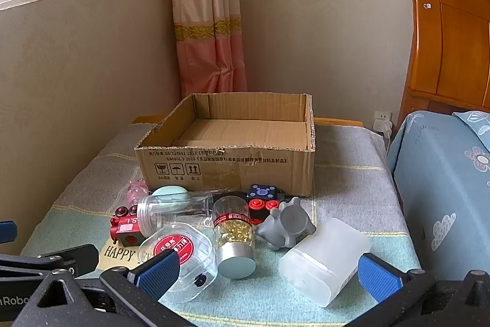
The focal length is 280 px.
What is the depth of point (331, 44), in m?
1.061
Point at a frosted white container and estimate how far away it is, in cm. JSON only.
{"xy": [326, 263], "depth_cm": 25.3}
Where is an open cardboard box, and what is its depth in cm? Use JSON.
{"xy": [227, 164], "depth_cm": 36.2}
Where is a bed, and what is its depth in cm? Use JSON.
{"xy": [484, 201], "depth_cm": 54.2}
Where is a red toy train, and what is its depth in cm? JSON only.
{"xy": [125, 228], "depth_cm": 30.8}
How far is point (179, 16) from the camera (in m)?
0.749
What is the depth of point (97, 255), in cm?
15.3
